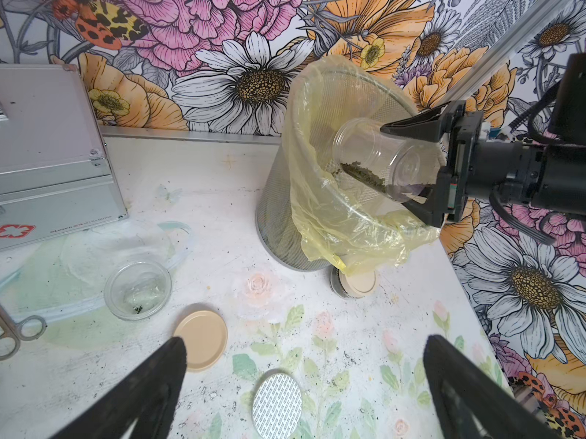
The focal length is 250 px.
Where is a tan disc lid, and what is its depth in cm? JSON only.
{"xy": [203, 331], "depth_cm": 38.9}
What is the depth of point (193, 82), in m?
0.477
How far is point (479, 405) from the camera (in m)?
0.067
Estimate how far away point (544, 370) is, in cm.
60.8
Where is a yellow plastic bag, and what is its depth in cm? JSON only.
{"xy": [359, 240], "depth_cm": 28.6}
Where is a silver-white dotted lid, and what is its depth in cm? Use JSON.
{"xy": [278, 397], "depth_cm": 39.4}
